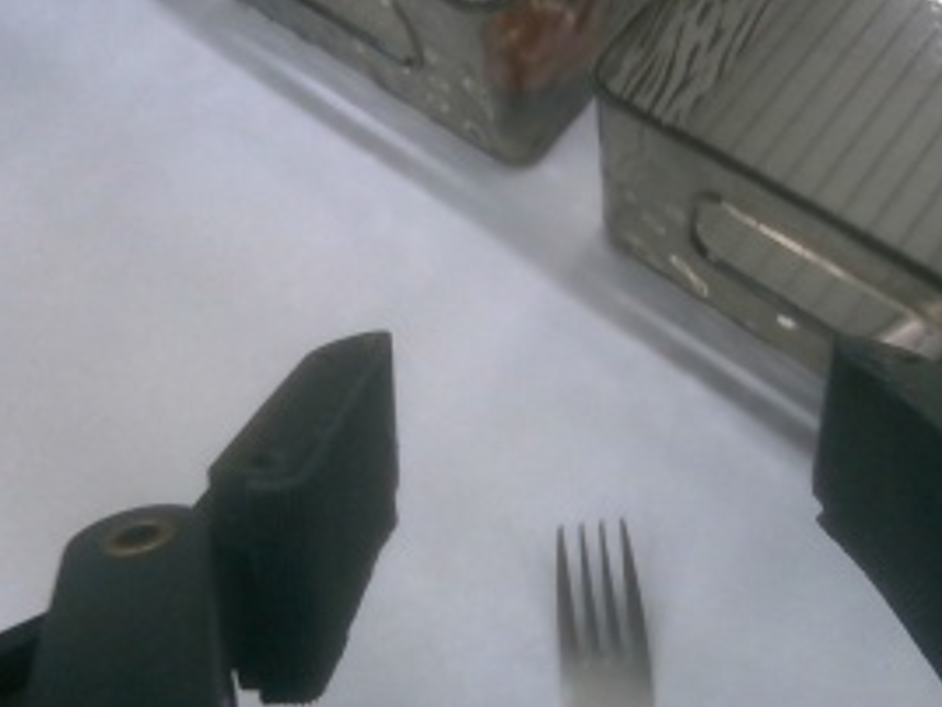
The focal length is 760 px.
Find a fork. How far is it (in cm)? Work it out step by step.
Location: (604, 642)
Edges: (562, 642), (646, 635)
Span in pixels = sqrt((646 - 562)**2 + (642 - 635)**2) = 84 px
Real span ~ 2.3 cm
Depth = focal length * real span / span in pixels = 760 * 2.3 / 84 = 20.8 cm
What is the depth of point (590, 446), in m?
0.225
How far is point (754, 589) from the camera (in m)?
0.207
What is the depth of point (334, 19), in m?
0.248
